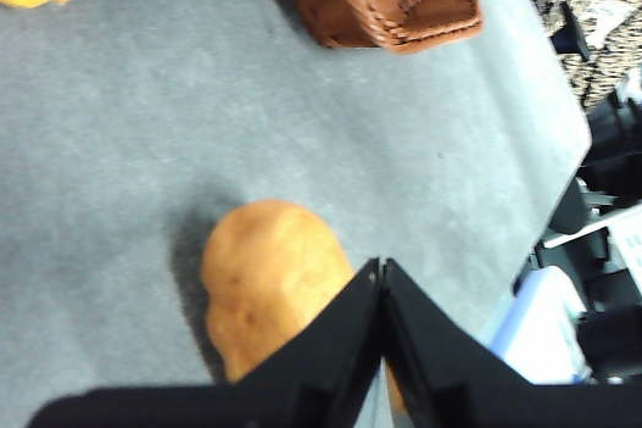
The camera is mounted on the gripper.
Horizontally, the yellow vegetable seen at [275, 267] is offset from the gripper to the left.
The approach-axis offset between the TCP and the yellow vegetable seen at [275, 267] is 68 mm.
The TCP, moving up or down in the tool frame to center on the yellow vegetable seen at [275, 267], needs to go 38 mm down.
